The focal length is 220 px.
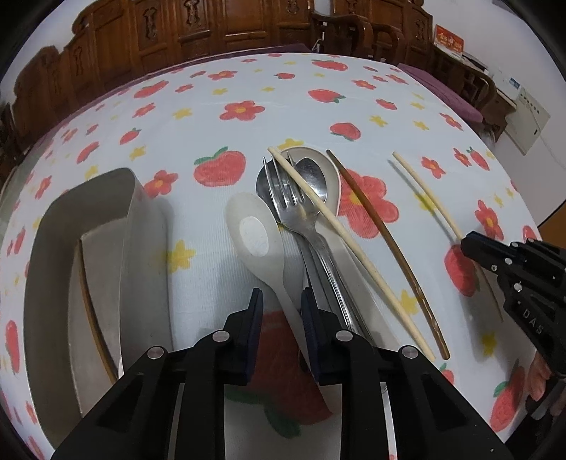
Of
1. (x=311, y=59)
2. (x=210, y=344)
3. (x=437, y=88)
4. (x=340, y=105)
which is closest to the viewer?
(x=210, y=344)

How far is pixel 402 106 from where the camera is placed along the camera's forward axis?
268mm

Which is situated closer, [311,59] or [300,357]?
[300,357]

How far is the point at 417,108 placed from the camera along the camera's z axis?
27.4 cm

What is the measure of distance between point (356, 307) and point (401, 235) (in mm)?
76

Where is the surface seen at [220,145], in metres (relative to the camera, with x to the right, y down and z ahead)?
(-0.063, -0.098, 0.201)

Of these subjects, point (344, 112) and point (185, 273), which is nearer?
point (185, 273)

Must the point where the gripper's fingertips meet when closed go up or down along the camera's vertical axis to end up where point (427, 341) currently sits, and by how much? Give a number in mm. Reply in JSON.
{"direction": "down", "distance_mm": 38}

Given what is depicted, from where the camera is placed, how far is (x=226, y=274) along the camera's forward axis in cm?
14.1

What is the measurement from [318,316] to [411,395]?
53mm

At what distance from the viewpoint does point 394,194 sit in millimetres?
176

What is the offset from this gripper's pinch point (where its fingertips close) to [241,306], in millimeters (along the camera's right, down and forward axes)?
(-26, 7, 1)

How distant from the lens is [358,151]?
0.200 meters

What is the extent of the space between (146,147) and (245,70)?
255 millimetres

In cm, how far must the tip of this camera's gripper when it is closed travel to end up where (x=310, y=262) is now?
3.0

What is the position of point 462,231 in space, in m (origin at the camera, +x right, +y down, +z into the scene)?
(0.177, -0.009, 0.160)

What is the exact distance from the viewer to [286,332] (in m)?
0.125

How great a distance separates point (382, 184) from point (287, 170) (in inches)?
3.83

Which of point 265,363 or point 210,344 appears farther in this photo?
point 265,363

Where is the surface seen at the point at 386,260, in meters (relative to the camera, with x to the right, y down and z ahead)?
(0.076, 0.015, 0.147)

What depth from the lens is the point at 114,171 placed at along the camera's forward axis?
0.113 metres

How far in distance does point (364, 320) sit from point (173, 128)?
0.933ft

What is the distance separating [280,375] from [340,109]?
0.963ft

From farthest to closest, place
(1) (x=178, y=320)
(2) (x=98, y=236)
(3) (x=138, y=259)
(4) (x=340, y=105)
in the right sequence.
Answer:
(4) (x=340, y=105)
(2) (x=98, y=236)
(1) (x=178, y=320)
(3) (x=138, y=259)

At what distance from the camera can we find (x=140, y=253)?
0.339ft

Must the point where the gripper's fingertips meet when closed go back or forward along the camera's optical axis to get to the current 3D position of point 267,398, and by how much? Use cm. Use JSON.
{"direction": "back", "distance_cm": 2.6}

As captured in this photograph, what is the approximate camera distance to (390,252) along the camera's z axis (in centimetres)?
15.0
